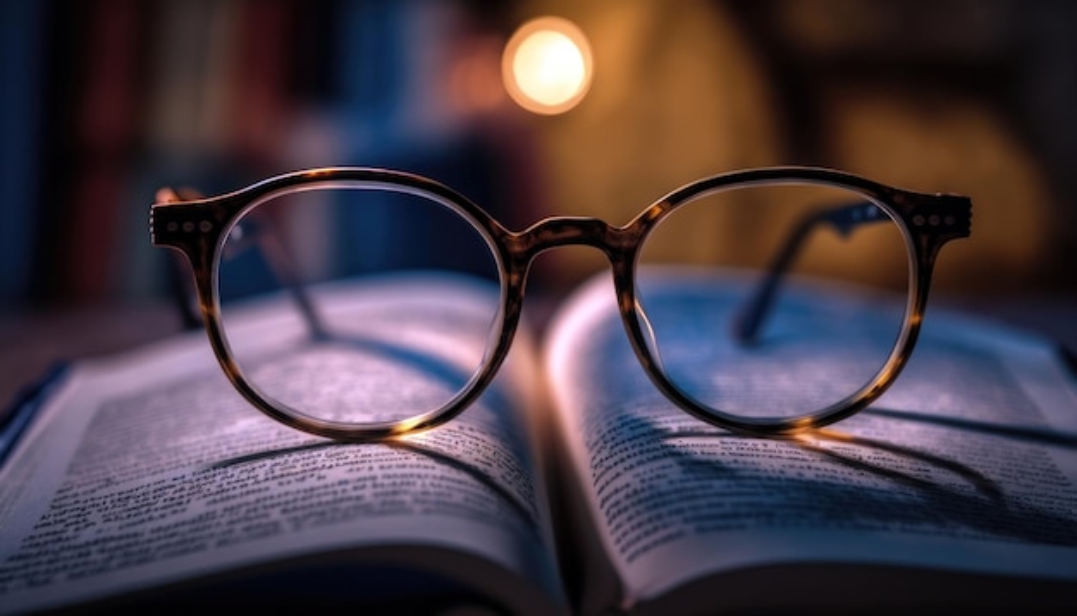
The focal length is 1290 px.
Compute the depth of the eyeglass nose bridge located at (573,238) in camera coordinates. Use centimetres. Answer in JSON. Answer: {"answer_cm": 21.1}
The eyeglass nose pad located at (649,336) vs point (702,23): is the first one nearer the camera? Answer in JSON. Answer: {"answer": true}
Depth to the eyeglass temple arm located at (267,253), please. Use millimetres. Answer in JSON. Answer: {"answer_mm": 265}
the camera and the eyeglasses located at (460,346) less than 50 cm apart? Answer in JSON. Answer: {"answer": true}
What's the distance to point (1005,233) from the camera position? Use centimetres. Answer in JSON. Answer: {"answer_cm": 33.0}
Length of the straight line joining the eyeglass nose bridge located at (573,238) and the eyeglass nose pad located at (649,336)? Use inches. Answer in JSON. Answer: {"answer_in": 0.8}
